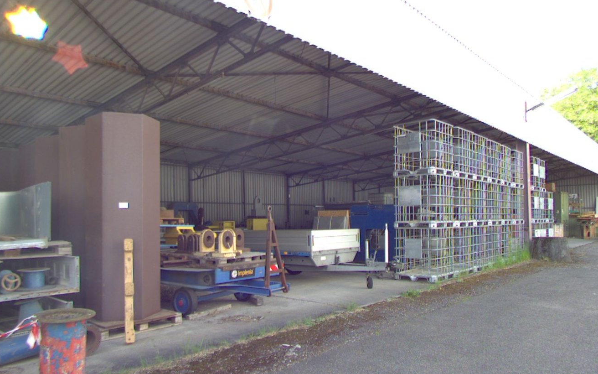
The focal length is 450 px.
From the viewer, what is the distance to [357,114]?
16.3m

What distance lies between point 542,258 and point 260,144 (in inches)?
437

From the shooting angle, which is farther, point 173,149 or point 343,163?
point 343,163

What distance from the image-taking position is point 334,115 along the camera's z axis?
675 inches

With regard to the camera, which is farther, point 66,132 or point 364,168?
point 364,168

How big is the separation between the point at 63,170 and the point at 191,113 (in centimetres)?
913

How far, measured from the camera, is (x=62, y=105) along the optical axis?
13.0 m

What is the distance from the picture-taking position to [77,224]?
6.11 m

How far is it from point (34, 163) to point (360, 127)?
1380 centimetres

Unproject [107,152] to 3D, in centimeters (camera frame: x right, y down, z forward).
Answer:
(-236, -41, 545)

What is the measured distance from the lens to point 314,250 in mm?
9061

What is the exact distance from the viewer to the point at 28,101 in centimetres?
1240

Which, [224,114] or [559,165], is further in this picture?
[559,165]

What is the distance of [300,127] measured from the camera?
59.4 feet

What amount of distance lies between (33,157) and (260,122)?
10.6 meters

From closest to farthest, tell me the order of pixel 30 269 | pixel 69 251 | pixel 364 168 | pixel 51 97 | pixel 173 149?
pixel 30 269 < pixel 69 251 < pixel 51 97 < pixel 173 149 < pixel 364 168

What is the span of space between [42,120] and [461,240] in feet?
42.6

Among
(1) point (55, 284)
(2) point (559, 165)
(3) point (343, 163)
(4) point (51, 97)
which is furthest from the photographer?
(2) point (559, 165)

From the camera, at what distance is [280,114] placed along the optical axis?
1636 centimetres

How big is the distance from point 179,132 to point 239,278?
11.6 m

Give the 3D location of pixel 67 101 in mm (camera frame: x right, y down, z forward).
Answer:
(-6462, -2319, 12326)

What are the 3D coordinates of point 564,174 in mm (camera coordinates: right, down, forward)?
(21803, -974, 39223)

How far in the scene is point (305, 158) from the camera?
24.9m
